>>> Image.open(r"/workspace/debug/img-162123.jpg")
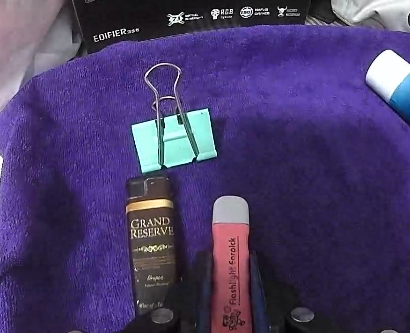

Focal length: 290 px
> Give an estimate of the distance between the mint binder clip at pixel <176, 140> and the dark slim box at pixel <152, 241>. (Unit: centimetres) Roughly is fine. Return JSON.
{"estimate_cm": 5}
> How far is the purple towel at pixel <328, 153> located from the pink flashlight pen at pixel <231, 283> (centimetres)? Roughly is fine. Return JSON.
{"estimate_cm": 10}
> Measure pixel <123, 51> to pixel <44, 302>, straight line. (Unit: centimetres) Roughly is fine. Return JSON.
{"estimate_cm": 15}
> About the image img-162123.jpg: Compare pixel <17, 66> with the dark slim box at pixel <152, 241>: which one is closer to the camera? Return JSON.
{"estimate": "dark slim box at pixel <152, 241>"}
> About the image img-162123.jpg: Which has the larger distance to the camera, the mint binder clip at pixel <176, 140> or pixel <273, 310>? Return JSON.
{"estimate": "mint binder clip at pixel <176, 140>"}
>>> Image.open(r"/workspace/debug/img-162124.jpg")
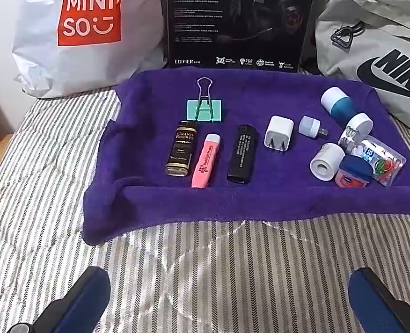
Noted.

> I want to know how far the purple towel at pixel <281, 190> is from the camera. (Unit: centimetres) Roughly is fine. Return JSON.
{"estimate_cm": 24}
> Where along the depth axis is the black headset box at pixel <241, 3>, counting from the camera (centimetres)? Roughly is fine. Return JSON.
{"estimate_cm": 36}
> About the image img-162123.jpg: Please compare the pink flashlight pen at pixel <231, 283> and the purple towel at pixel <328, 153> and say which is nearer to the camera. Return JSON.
{"estimate": "pink flashlight pen"}
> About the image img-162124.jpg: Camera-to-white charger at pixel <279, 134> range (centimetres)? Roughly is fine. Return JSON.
{"estimate_cm": 30}
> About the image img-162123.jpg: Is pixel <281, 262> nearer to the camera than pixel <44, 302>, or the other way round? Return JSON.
{"estimate": "pixel <44, 302>"}
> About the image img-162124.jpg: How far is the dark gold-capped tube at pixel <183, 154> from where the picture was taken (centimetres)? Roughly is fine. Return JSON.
{"estimate_cm": 30}
